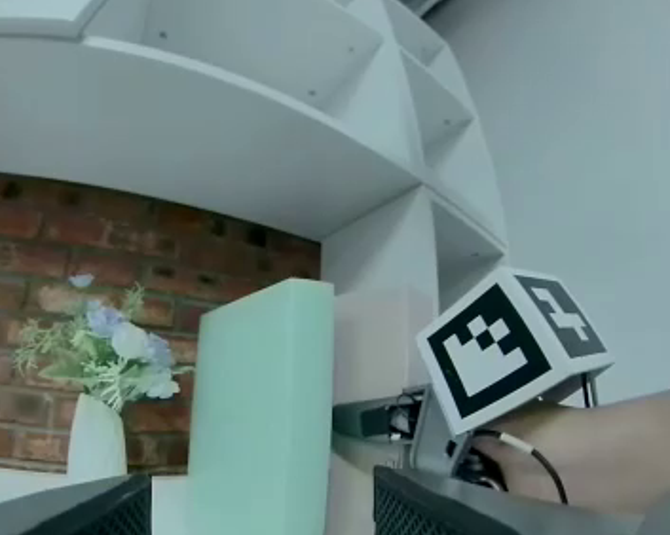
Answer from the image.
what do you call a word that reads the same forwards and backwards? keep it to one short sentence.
it's called a palindrome.
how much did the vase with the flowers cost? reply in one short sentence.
i can't tell the vase's price from a photo.
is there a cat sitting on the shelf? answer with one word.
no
Length of the straight line joining point (308, 97) and the green box at (264, 456)?
~666 mm
Camera distance of the green box at (264, 456)?
~182 mm
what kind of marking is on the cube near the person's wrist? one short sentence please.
it has blocky black and white marker patterns on its faces.
Judging by depth only, is point (327, 427) nearer to the viewer than point (308, 97)? Write 1 for yes and 0 for no.
1
Along the viewing direction, how far away is point (122, 124)?
~253 mm
